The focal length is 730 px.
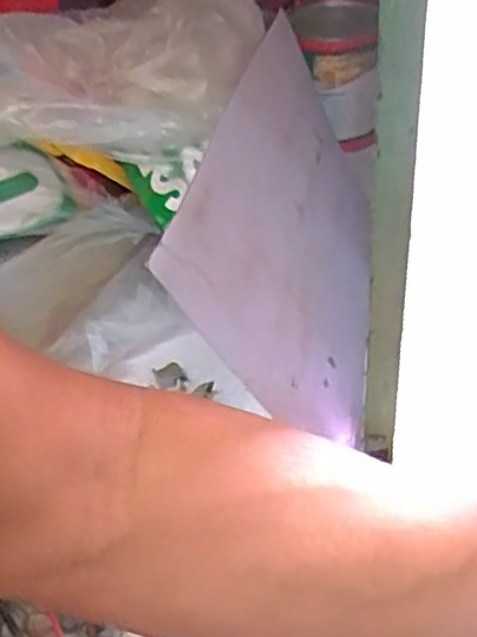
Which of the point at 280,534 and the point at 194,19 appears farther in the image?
the point at 194,19

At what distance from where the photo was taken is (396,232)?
0.317m

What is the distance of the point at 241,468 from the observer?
287 mm

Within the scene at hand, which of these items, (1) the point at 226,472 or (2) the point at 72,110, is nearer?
(1) the point at 226,472

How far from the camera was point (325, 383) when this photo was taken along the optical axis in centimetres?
44.2

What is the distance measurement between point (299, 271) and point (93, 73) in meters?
0.178

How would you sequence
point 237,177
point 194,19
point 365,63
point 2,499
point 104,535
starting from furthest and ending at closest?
point 365,63, point 194,19, point 237,177, point 104,535, point 2,499

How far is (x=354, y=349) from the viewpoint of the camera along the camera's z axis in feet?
1.652

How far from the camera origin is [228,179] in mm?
411

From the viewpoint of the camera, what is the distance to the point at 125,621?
0.282 m

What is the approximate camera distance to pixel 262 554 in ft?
0.899

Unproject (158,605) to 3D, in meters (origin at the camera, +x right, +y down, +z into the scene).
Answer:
(-0.030, 0.109, 0.275)

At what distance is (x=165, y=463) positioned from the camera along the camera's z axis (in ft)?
0.927

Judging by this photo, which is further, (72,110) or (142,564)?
(72,110)

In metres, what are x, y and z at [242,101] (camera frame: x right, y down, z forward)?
(0.003, -0.137, 0.460)

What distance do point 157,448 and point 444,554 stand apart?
0.121m

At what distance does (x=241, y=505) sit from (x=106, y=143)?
25.0cm

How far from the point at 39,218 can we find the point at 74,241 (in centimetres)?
2.8

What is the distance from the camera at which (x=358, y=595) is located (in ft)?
0.906

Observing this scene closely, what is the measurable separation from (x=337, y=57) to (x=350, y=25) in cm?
11.1

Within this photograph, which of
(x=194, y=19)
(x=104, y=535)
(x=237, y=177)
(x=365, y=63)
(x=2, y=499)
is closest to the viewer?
(x=2, y=499)

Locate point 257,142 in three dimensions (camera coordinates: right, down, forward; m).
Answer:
(0.012, -0.109, 0.454)

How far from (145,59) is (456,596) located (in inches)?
13.81
